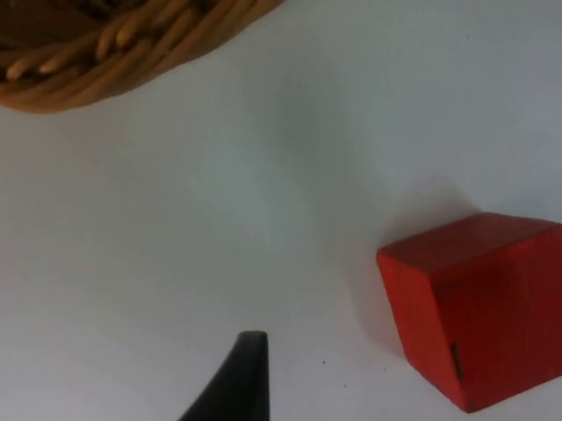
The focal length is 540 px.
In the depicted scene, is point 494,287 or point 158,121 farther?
point 158,121

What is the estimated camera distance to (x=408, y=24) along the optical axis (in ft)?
0.680

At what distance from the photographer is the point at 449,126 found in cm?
21.4

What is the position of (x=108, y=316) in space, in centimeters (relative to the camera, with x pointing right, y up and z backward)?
(-6.4, -3.5, -19.6)

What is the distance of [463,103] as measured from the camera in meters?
0.214

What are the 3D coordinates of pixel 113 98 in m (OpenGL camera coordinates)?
(-0.060, 0.043, -0.190)

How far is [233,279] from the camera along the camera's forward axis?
0.203m

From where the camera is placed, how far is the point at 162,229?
19.7 cm

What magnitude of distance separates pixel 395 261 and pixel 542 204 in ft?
0.250

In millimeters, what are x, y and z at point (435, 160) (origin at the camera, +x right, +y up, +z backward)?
(60, 24, -214)

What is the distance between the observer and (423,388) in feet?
0.725

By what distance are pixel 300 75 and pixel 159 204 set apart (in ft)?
0.233

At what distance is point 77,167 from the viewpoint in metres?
0.190

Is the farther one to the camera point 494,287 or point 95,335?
point 95,335

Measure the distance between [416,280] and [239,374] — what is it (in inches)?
3.91

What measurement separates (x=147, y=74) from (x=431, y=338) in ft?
0.400

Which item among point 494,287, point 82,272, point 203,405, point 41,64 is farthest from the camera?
point 82,272

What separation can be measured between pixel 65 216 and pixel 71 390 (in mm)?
63

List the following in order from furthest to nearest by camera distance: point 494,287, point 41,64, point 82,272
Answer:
1. point 82,272
2. point 494,287
3. point 41,64

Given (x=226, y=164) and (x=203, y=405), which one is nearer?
(x=203, y=405)

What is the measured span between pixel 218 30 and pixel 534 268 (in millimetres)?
120

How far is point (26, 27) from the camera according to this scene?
0.149m

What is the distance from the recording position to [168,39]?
130 millimetres
